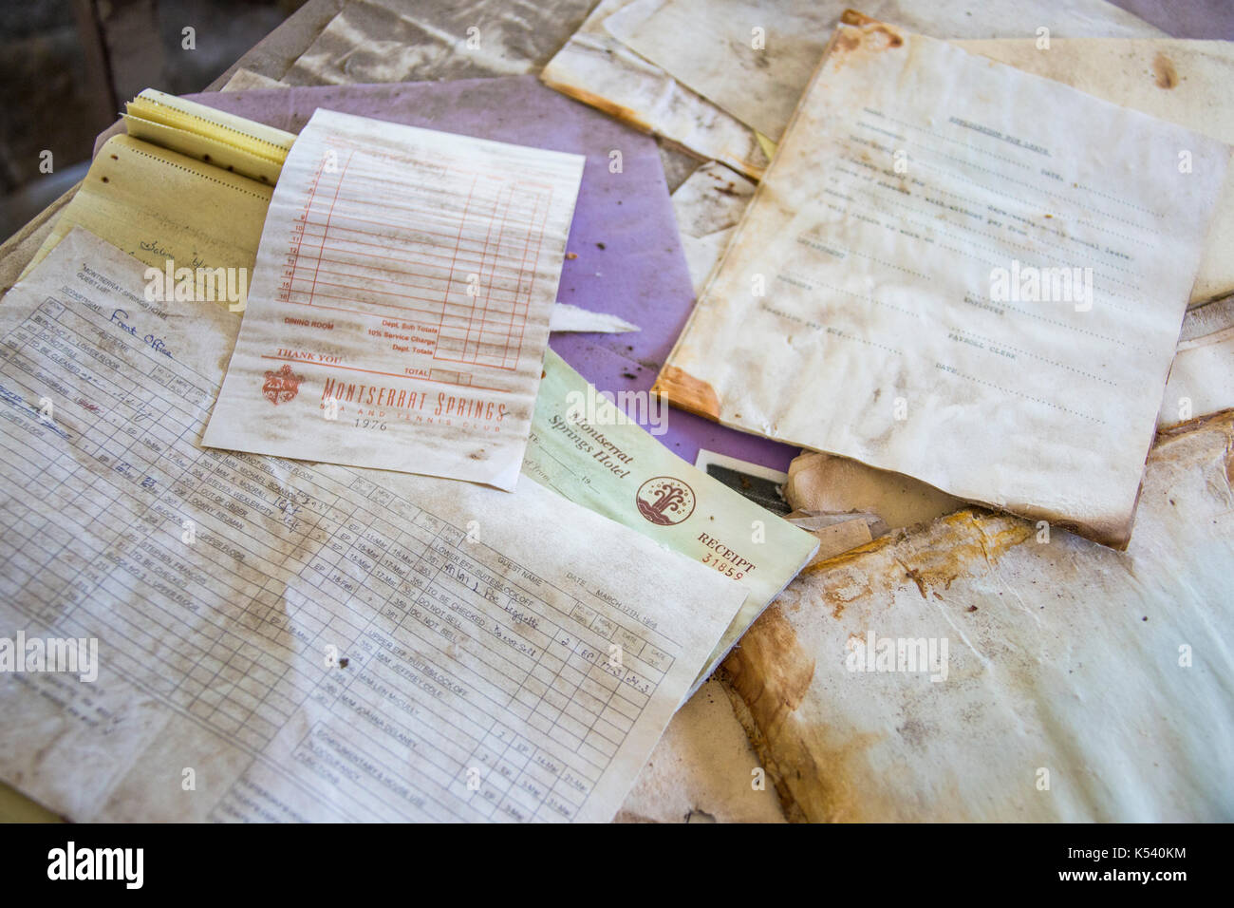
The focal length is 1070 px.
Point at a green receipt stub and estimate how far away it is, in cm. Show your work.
Pixel: (658, 496)
Opposite edges: (537, 402), (781, 590)
Apparent span = sqrt((781 - 537)^2 + (590 - 402)^2) = 308 px
True span ≈ 12.1 cm
Distance = focal length * true span / apparent span = 1070 * 12.1 / 308 = 42.0 cm
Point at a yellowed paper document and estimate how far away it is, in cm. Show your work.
Pixel: (959, 279)
Opposite edges: (712, 279), (1191, 284)
Apparent span = sqrt((1191 - 712)^2 + (284 - 279)^2) = 479 px
True span ≈ 20.8 cm
Distance = focal length * true span / apparent span = 1070 * 20.8 / 479 = 46.5 cm
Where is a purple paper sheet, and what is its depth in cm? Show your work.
Pixel: (597, 229)
Opposite edges: (326, 85), (794, 451)
Apparent span = sqrt((794 - 326)^2 + (451 - 85)^2) = 594 px
True span ≈ 27.6 cm
Distance = focal length * true span / apparent span = 1070 * 27.6 / 594 = 49.7 cm
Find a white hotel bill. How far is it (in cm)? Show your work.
Pixel: (400, 303)
Opposite edges: (315, 459), (489, 143)
Apparent span = sqrt((489 - 315)^2 + (459 - 143)^2) = 361 px
True span ≈ 14.3 cm
Distance = focal length * true span / apparent span = 1070 * 14.3 / 361 = 42.4 cm
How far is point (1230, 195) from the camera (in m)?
0.493
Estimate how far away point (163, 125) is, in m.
0.446
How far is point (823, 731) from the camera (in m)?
0.377
